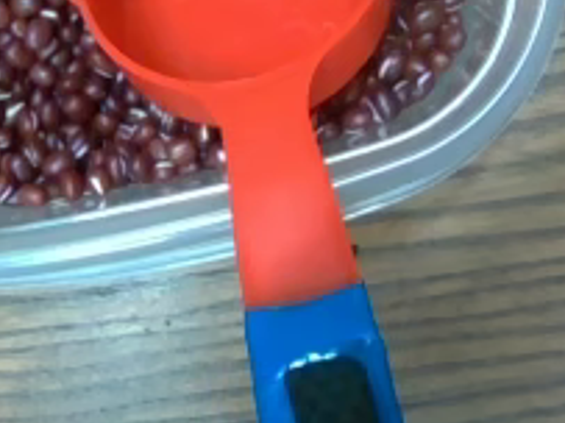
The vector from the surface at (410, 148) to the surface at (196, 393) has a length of 108 millimetres.
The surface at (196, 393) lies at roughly 242 millimetres from the camera.
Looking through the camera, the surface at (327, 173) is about 157 millimetres away.
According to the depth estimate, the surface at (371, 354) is 146 millimetres from the camera.
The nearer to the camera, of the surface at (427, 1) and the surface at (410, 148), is the surface at (410, 148).
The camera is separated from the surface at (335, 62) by 173 millimetres.
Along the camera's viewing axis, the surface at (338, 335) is 147 millimetres out.
